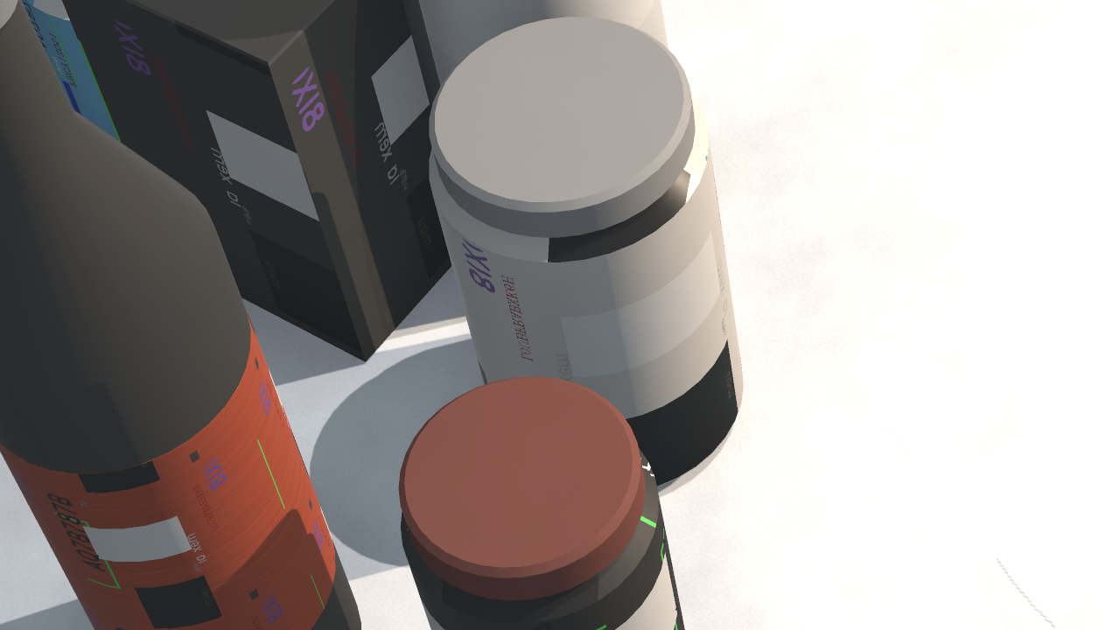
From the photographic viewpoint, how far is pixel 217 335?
674mm

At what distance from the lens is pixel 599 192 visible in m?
0.73

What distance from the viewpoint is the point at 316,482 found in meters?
0.86

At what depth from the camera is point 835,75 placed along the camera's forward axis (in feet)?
3.07

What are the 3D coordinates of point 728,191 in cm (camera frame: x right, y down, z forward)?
(5.9, -4.3, 91.0)

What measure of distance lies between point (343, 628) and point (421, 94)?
176 millimetres

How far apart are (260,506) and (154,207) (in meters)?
0.11

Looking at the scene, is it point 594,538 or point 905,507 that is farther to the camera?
point 905,507

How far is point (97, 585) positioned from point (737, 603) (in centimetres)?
19.9

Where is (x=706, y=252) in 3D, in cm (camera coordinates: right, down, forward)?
(4.3, -1.9, 77.1)

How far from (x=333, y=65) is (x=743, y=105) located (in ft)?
0.63

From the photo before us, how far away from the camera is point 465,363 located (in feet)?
2.88

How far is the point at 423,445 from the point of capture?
71.0 cm

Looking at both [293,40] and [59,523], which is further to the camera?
[293,40]

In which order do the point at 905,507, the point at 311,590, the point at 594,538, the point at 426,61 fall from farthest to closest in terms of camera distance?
the point at 426,61 > the point at 905,507 > the point at 311,590 > the point at 594,538

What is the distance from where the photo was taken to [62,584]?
2.771 feet

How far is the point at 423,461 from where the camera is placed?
27.83 inches

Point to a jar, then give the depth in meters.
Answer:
(535, 514), 0.691 meters
